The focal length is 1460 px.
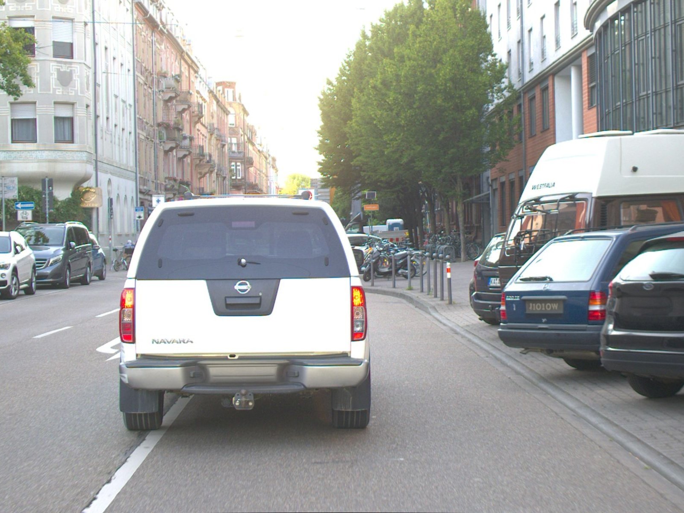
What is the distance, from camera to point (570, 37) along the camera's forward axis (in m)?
55.4

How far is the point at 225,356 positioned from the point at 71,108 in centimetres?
5498

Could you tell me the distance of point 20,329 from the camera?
22884 mm

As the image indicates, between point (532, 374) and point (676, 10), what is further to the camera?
point (676, 10)

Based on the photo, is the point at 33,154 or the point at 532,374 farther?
the point at 33,154

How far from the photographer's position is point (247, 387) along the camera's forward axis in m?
9.82

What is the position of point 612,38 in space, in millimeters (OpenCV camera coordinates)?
(7701, -6169, 41704)

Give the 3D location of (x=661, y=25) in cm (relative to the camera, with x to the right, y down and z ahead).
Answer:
(772, -553, 3541)

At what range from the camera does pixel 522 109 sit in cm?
7042

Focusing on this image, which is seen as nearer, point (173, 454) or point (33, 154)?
point (173, 454)

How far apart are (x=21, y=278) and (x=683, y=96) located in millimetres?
16011

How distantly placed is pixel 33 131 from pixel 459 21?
1911cm

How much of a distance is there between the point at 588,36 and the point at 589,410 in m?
40.2

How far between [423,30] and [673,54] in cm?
2362

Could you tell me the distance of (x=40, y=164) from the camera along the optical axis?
62.7 metres

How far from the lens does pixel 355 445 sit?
34.0 feet

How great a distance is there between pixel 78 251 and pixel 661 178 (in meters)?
26.4

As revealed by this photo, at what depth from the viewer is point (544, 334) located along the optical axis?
14227 mm

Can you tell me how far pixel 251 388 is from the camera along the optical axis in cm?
986

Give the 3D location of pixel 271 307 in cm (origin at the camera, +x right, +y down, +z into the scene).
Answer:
(-47, 34, 980)

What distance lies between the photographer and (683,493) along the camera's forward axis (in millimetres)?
8681

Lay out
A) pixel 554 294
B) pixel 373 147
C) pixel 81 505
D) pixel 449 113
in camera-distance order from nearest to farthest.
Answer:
pixel 81 505
pixel 554 294
pixel 449 113
pixel 373 147

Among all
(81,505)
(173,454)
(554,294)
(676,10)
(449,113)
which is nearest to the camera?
(81,505)
